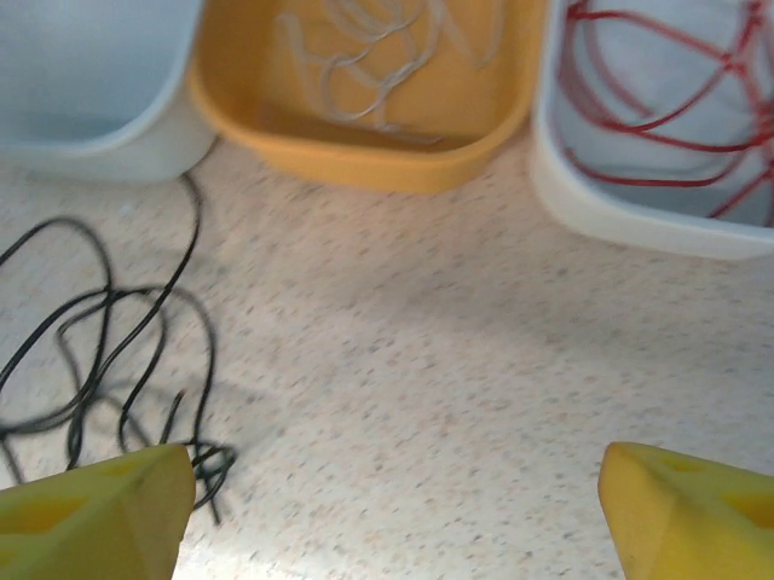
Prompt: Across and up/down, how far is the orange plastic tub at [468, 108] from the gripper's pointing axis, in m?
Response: right by 0.044 and up by 0.049

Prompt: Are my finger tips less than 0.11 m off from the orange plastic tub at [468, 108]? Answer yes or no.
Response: No.

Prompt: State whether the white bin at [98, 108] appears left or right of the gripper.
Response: left

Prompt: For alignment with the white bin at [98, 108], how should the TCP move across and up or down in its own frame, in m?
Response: left by 0.180 and up by 0.048

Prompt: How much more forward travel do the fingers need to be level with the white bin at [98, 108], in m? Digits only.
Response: 0.239

